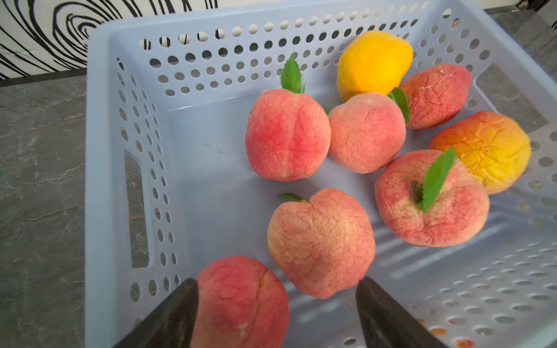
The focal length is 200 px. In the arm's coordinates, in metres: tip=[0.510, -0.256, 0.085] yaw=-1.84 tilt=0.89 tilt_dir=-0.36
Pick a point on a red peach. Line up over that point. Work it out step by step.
Red peach: at (240, 301)
Spot straight below the gripper: (272, 282)
Offset right in the image ≈ -0.018 m
Offset up in the image ≈ -0.008 m
Image right, in the arm's axes = (cos(yaw), sin(yaw)) = (cos(-1.84), sin(-1.84)) = (-0.266, -0.964)
Image up, in the arm's axes = (-sin(yaw), cos(yaw)) = (0.964, -0.266)
Move = offset right × image right + offset up × image up = -0.018 × (-0.266, -0.964) + (-0.008) × (0.964, -0.266) = (-0.003, 0.019) m
New position = tip + move = (0.510, -0.256) + (-0.003, 0.019) = (0.507, -0.237) m
Distance to move = √((-0.003)² + 0.019²) = 0.019 m
Lined up before the move (within 0.02 m)? 0.019 < 0.02, so yes
